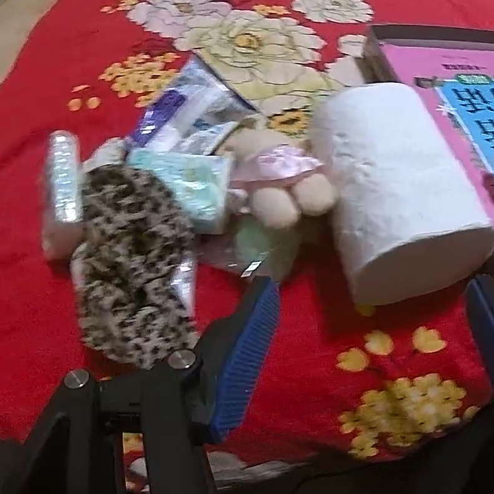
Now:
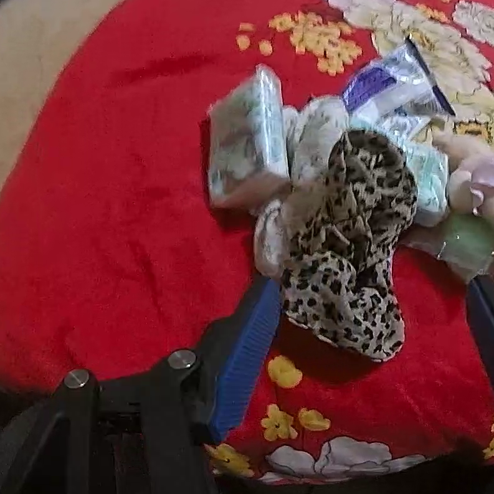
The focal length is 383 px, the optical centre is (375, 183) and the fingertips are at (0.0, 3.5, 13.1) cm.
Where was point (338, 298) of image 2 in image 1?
[106, 320]
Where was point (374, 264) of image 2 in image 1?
[143, 284]
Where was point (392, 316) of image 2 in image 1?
[181, 329]
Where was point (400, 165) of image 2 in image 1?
[139, 189]
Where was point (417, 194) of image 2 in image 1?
[179, 209]
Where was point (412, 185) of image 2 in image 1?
[162, 204]
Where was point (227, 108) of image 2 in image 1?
[43, 174]
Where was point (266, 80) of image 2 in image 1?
[62, 142]
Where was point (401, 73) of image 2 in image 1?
[191, 89]
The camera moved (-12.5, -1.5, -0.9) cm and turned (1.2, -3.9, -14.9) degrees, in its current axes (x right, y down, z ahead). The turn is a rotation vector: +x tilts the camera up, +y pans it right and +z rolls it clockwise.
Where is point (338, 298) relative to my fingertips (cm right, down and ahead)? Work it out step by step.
Same point in image 1: (106, 320)
Lens distortion: too large to triangulate
Depth by eye ~ 16.9 cm
Right of the camera ~ -1.7 cm
Down from the camera ~ 5.3 cm
From the fingertips = (right, down, depth) - fingertips = (-1.7, 5.3, 16.9) - (0.0, 3.5, 13.1) = (-1.7, 1.8, 3.8) cm
Would the fingertips close on that exact spot? no
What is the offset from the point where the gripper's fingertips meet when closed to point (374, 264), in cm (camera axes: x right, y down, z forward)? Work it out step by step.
Same point in image 1: (143, 284)
Lens distortion: too large to triangulate
Depth by eye ~ 19.5 cm
Right of the camera = (x - centre x) * depth / focal length = (374 - 375) * 19.5 / 383 = -0.1 cm
Down from the camera = (y - centre y) * depth / focal length = (264 - 183) * 19.5 / 383 = 4.1 cm
From the fingertips = (right, down, depth) - fingertips = (-0.1, 4.1, 19.5) - (0.0, 3.5, 13.1) = (-0.1, 0.6, 6.4) cm
Would the fingertips close on that exact spot? no
